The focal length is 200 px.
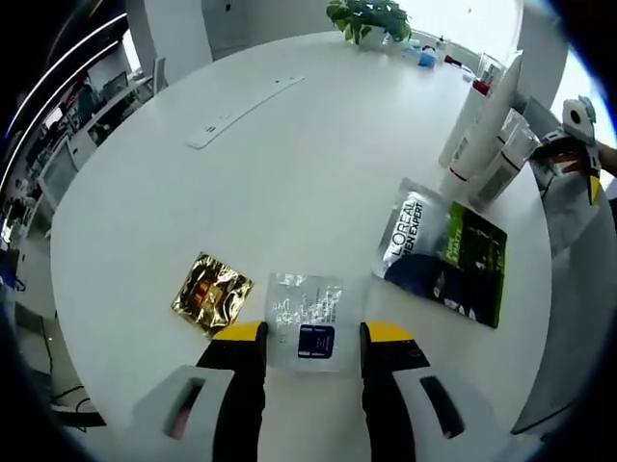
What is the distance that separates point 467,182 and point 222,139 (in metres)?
0.32

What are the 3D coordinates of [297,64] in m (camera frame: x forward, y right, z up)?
(0.431, -0.042, 0.471)

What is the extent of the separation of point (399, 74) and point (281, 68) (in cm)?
32.7

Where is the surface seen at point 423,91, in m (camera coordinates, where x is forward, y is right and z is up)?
(0.350, 0.267, 0.334)

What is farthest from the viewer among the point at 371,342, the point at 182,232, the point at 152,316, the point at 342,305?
the point at 182,232

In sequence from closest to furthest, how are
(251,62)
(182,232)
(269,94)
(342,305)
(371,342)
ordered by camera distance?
1. (371,342)
2. (342,305)
3. (182,232)
4. (269,94)
5. (251,62)

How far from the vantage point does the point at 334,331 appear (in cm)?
10.9

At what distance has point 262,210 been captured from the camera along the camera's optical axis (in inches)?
7.58

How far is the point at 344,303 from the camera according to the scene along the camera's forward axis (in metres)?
0.12

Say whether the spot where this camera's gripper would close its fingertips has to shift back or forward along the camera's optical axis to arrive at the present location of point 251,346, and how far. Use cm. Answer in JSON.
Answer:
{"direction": "back", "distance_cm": 4.3}

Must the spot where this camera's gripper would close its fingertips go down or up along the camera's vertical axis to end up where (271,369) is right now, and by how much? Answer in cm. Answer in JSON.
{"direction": "down", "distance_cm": 5.5}

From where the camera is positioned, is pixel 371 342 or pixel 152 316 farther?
pixel 152 316

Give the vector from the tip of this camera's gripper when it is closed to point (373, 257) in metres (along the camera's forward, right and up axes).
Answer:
(0.042, 0.054, 0.028)

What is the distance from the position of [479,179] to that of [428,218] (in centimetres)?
8.4

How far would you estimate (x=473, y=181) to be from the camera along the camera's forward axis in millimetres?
173

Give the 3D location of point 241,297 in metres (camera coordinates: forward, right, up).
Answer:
(0.153, -0.058, -0.055)

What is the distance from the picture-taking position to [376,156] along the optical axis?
22.5 cm

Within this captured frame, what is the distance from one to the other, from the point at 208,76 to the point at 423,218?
72.4 centimetres

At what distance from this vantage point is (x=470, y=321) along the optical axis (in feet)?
0.43

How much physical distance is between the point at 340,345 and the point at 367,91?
413 millimetres

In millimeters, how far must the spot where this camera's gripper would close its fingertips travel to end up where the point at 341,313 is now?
22

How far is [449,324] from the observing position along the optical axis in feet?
0.44

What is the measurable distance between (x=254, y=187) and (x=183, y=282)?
121mm

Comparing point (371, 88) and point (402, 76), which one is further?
point (402, 76)

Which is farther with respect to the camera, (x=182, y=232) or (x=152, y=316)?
(x=182, y=232)

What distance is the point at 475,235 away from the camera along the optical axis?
16.9 cm

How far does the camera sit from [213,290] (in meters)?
0.16
